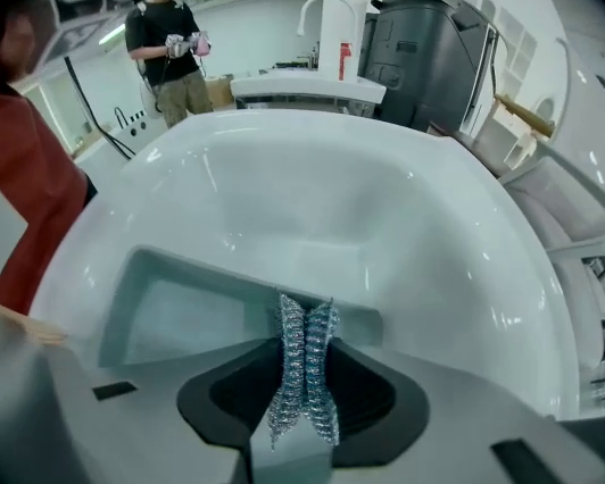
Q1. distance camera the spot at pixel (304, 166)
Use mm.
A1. 166 mm.

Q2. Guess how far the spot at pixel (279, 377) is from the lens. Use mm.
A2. The spot at pixel (279, 377) sits about 83 mm away.

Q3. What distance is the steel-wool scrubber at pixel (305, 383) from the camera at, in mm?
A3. Approximately 80 mm.

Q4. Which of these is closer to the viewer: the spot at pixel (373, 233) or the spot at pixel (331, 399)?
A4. The spot at pixel (331, 399), it seems.

